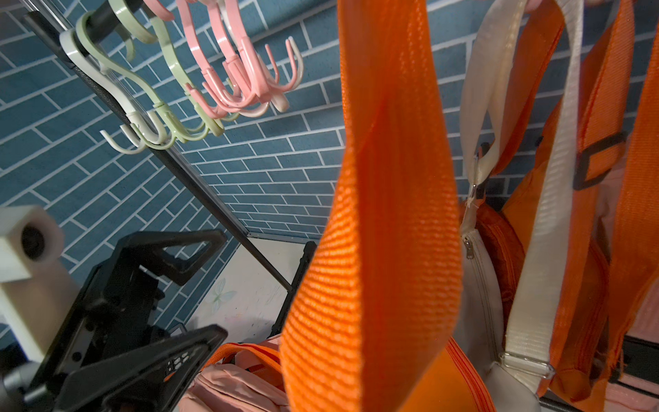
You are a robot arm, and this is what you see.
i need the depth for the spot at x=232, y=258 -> Looks like 32.5 in.
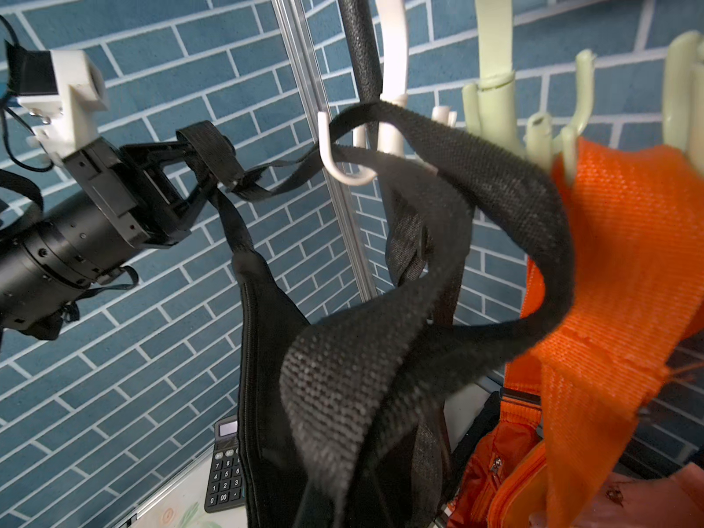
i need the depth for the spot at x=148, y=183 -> Looks like 7.8 in.
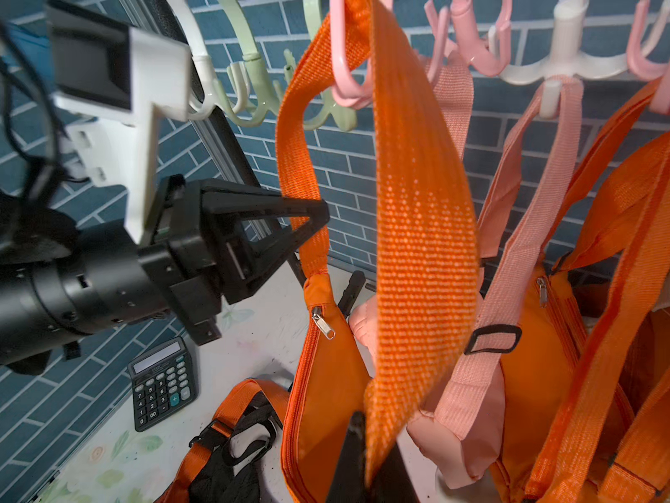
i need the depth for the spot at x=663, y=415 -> Looks like 6.7 in.
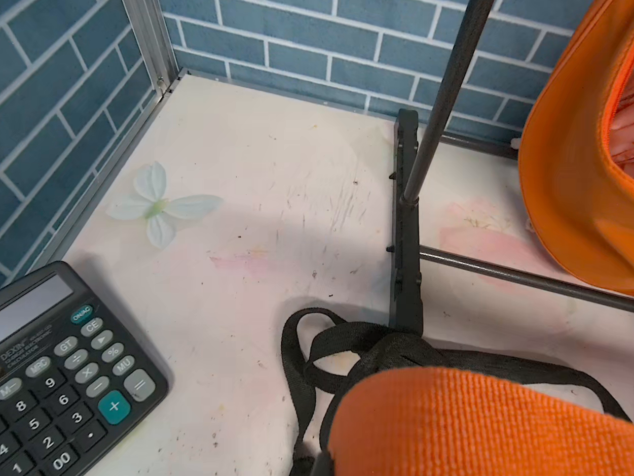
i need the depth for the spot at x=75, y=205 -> Looks like 17.6 in.
